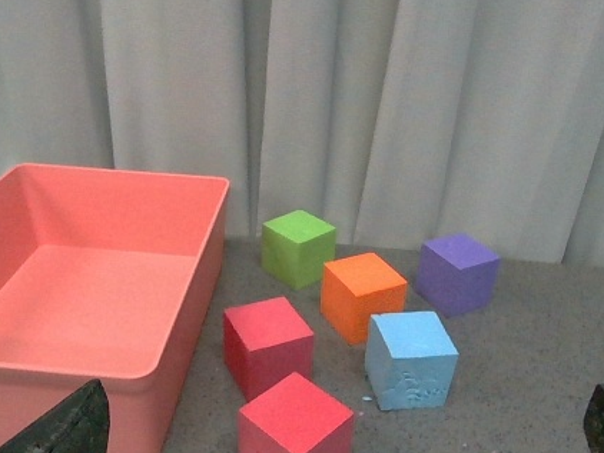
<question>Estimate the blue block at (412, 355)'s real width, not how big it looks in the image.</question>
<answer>Roughly 8.2 cm</answer>
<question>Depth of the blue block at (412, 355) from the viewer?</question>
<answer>Roughly 45.9 cm</answer>
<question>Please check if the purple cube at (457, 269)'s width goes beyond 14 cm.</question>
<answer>No</answer>
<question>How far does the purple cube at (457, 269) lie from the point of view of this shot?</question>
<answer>Roughly 57.8 cm</answer>
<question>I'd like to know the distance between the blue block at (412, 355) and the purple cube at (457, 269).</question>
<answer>Roughly 15.8 cm</answer>
